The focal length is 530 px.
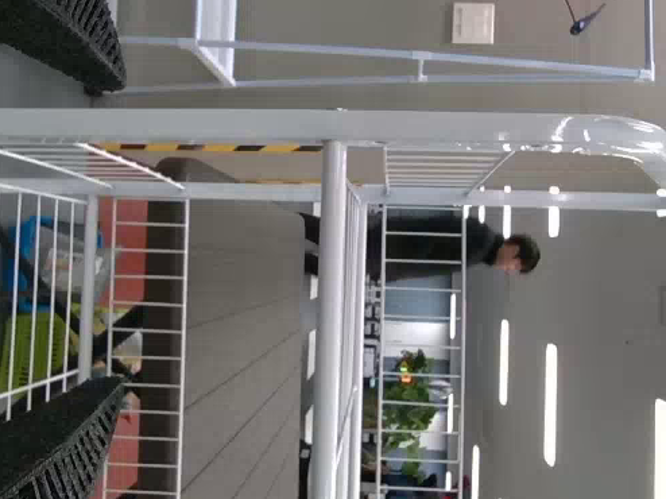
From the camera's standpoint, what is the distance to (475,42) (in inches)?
59.36

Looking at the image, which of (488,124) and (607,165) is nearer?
(488,124)

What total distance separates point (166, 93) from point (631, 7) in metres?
1.39

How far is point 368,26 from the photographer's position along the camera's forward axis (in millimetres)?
1556

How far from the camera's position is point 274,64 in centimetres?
159.0

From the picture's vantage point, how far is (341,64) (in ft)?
5.12

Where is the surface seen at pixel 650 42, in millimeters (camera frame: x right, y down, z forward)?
(891, -581, 1440)

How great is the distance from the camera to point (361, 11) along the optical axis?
1561 mm

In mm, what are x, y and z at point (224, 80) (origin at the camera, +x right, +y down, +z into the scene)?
(-311, -487, 1509)

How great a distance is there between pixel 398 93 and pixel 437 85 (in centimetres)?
11.5

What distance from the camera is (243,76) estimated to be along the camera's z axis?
1599mm

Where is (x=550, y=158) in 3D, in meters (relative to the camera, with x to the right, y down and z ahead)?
(0.694, -0.290, 1.663)

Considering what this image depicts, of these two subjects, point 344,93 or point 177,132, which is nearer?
point 177,132

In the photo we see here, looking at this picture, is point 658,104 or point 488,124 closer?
point 488,124

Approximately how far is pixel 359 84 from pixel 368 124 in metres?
1.36

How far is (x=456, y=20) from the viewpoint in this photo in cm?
151.9

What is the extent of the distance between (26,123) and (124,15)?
1632 mm

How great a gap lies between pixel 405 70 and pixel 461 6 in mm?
255

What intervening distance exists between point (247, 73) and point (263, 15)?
189mm

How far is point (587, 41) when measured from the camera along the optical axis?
1462 millimetres

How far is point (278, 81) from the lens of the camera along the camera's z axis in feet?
4.88
